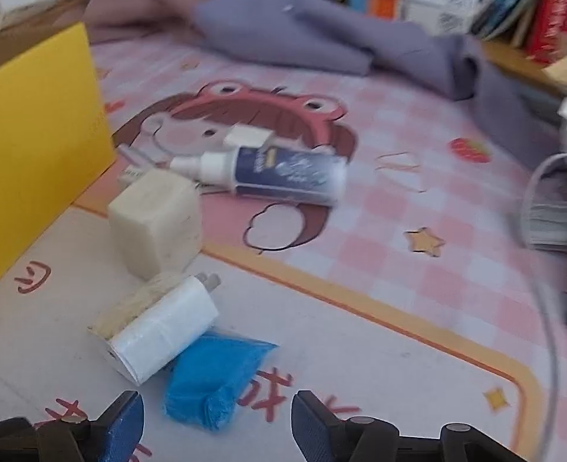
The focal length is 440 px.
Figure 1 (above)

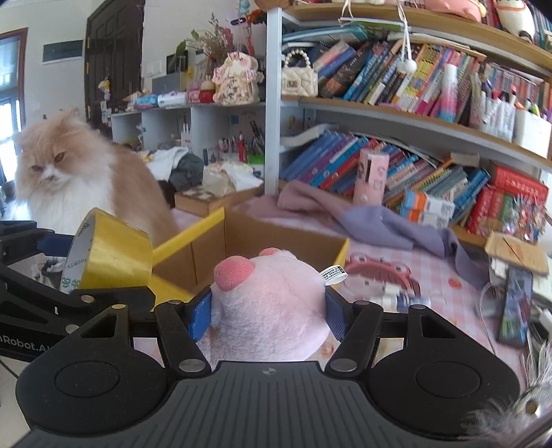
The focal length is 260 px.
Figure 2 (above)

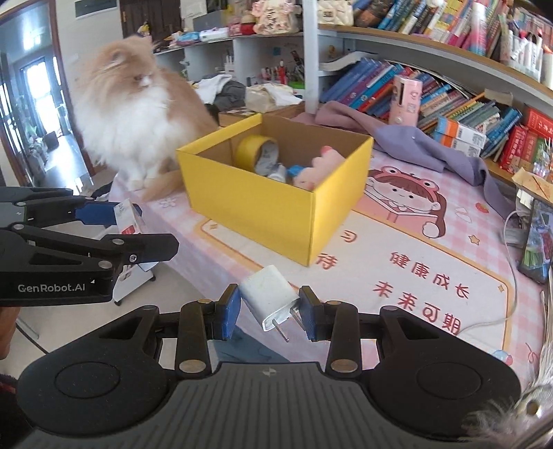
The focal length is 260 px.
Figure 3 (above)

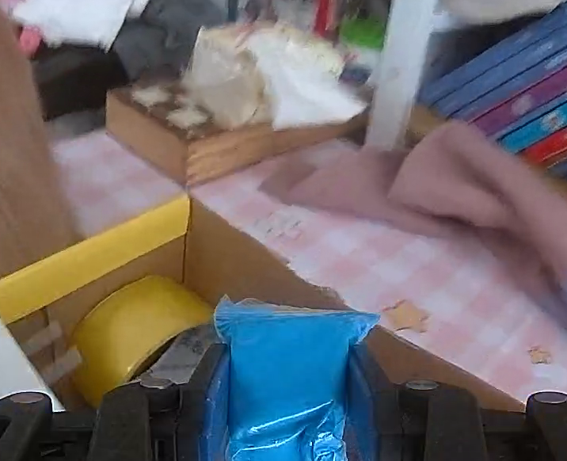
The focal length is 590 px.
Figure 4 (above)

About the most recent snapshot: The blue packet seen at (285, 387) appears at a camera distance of 13 centimetres.
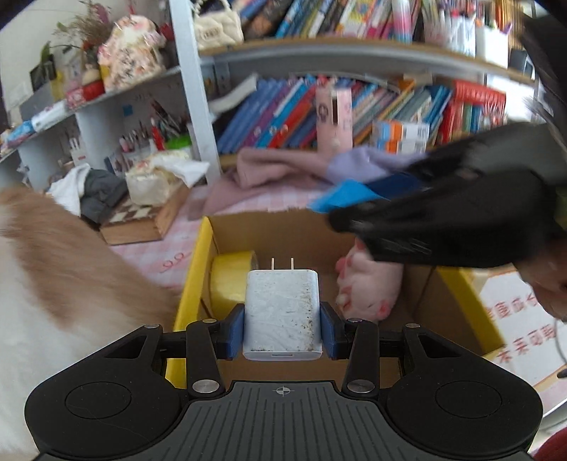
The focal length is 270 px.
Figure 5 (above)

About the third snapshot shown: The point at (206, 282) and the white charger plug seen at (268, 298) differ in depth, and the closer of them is the white charger plug seen at (268, 298).
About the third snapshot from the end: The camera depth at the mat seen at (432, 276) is 31 centimetres.
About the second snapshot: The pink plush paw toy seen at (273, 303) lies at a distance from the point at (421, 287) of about 48 centimetres.
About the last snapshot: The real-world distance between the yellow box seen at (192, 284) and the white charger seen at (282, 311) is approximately 12 centimetres.
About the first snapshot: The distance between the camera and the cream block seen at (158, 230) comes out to 21 centimetres.
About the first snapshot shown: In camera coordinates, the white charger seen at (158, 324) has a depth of 18 centimetres.
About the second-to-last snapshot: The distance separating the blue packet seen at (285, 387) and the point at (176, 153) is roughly 43 centimetres.
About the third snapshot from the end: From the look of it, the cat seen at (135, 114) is 37 centimetres from the camera.
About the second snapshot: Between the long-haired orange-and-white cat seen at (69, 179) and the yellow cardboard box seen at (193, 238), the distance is 23 centimetres.
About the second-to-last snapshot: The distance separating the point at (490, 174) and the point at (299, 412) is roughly 41 centimetres.
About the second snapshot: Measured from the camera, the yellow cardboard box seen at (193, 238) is 42 centimetres away.
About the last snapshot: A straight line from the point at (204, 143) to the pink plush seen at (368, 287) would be 50 centimetres long.
